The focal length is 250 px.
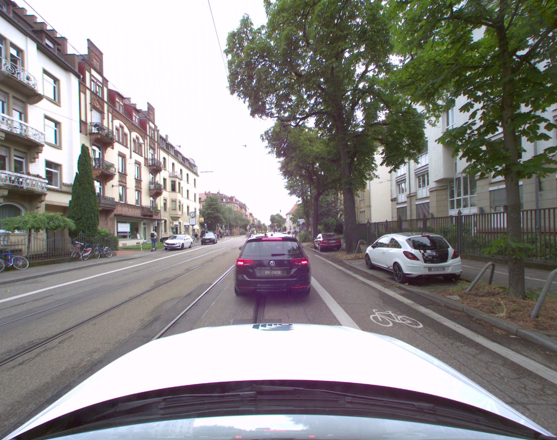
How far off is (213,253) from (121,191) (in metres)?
18.5

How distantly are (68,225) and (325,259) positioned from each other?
50.4 ft

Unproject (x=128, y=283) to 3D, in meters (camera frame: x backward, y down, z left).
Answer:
(-7.45, 1.97, 4.71)

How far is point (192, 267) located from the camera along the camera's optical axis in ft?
35.5

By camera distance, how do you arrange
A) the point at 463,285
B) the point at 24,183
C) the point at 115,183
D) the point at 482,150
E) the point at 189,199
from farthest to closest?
the point at 189,199 > the point at 115,183 > the point at 24,183 > the point at 463,285 > the point at 482,150

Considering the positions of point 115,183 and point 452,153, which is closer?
point 452,153

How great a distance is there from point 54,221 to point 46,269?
3.93m

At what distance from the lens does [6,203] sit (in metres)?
15.4

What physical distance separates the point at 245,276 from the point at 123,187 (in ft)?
99.1

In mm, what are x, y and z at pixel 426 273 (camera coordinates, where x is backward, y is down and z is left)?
(-7018, 1496, -4156)

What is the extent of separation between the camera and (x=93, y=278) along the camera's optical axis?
859 centimetres

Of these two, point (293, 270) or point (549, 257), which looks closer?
point (293, 270)

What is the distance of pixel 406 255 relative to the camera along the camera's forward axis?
7254 mm

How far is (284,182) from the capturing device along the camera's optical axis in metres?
34.7

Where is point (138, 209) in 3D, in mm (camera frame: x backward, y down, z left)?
(-31704, -1266, 18421)

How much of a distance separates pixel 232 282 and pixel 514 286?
22.8ft

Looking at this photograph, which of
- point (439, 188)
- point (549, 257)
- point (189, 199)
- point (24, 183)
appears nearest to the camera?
point (549, 257)

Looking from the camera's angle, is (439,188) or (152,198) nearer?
(439,188)

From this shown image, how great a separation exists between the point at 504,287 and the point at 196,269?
31.3 ft

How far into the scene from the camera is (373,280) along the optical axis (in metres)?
7.91

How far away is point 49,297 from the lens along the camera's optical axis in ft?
19.7

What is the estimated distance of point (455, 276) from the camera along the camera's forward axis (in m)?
7.30

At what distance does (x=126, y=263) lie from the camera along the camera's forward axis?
45.0ft
